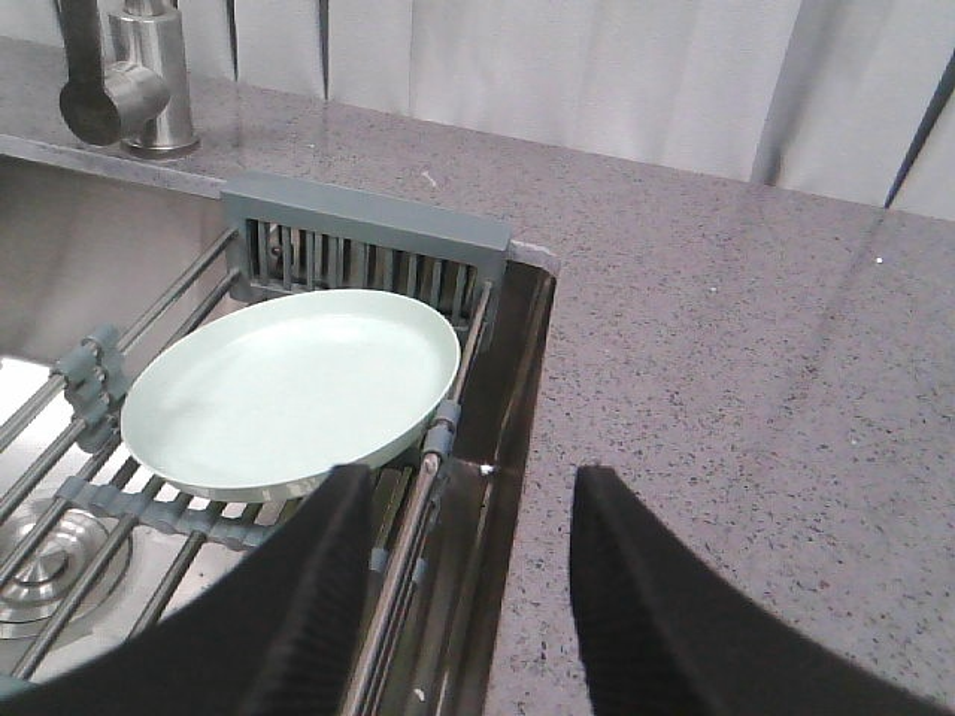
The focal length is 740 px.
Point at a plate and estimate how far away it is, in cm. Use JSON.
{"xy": [296, 387], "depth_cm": 43.1}
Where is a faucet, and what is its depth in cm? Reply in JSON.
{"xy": [135, 103], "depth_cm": 46.8}
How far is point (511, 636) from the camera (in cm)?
26.1
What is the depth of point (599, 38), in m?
0.579
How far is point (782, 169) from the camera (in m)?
0.613
